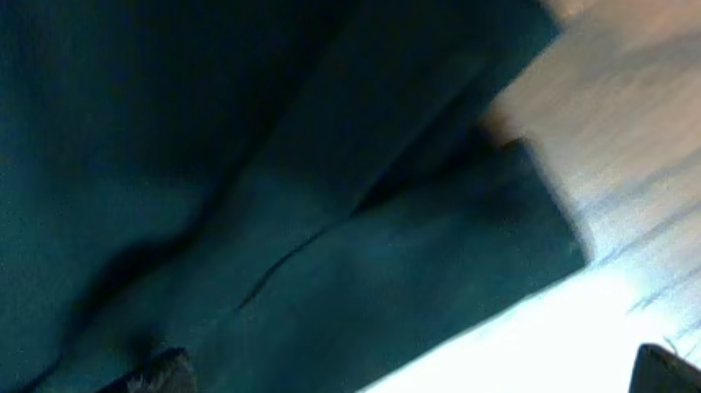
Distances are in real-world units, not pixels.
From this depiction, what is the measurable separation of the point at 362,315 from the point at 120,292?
0.069 metres

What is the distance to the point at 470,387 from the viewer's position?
6.25 inches

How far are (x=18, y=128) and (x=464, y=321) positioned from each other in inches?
5.20

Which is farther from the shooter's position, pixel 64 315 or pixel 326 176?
pixel 64 315

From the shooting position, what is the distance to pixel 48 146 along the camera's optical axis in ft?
0.496

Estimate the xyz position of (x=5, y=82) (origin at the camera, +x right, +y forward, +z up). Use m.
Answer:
(-0.089, 0.148, 0.030)

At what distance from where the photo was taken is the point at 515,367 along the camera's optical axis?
0.156 metres

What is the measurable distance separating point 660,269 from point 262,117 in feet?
0.397

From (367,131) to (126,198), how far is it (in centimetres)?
6.9

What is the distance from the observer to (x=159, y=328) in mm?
157

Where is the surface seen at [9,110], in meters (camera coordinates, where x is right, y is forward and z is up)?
(-0.089, 0.150, 0.023)

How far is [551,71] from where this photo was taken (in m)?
0.136

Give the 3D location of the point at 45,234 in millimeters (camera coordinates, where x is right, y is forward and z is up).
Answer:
(-84, 157, -11)

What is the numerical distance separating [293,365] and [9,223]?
8.8 cm

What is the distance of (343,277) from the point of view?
0.149 metres

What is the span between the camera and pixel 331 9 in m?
0.137

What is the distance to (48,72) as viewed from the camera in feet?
0.481

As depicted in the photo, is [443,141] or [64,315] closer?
[443,141]

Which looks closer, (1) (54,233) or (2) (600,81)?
(2) (600,81)

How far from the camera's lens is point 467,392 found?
159 mm

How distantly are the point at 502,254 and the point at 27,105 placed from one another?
0.437 feet
